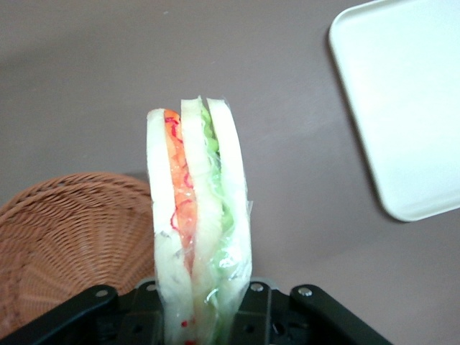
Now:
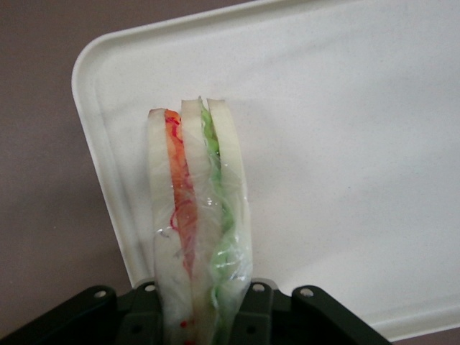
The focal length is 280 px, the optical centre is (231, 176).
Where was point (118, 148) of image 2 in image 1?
[350, 69]
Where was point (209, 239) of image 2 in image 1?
moved
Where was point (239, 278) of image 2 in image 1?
moved
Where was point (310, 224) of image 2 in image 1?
out of view
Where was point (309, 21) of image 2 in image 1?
out of view
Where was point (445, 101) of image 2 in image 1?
out of view
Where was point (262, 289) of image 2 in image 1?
on the gripper
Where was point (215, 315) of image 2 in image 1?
moved
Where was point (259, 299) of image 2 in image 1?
on the gripper
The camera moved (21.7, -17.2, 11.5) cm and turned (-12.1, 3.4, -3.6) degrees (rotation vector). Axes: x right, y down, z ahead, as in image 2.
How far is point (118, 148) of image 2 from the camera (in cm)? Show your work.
Same point in image 1: (350, 69)
Lens distortion: small
Without the rotation = (350, 69) rotated by (12.1, -3.4, 3.6) degrees = (351, 6)
Parallax in x = 351 - 118 = 233 px
Pixels from centre = 351 - 231 = 120 px
Depth = (focal length · move right - pixels from centre · move ahead) / parallax = (280 · 21.7 - 120 · 11.5) / 233 = (6076 - 1380) / 233 = 4696 / 233 = 20.2 cm
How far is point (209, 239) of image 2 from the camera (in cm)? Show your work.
Same point in image 1: it moved, so can't triangulate
Depth by eye ≈ 11.8 cm
